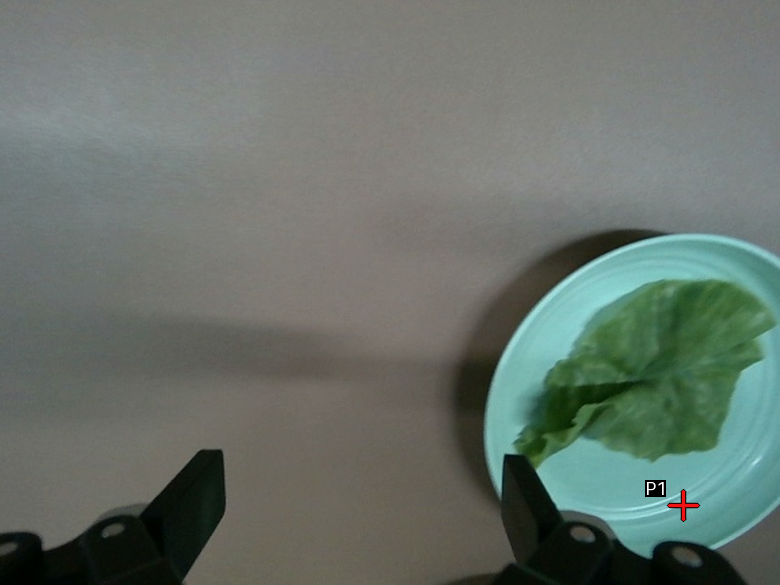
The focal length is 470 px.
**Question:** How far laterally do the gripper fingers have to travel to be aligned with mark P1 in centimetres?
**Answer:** Right by 19.2 cm.

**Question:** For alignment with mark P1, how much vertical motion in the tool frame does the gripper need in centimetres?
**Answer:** Down by 8.0 cm.

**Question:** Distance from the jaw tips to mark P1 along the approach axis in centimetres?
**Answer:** 12.5 cm.

